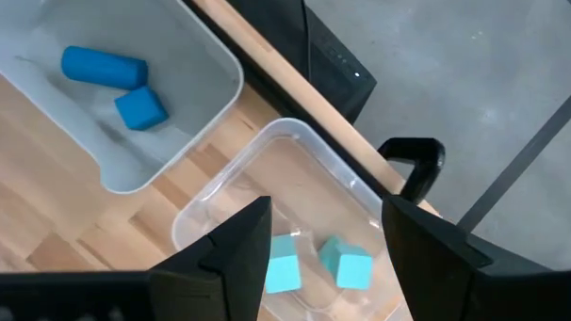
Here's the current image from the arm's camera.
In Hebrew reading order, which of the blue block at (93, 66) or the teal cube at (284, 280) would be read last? the blue block
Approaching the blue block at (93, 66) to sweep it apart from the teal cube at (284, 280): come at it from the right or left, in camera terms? right
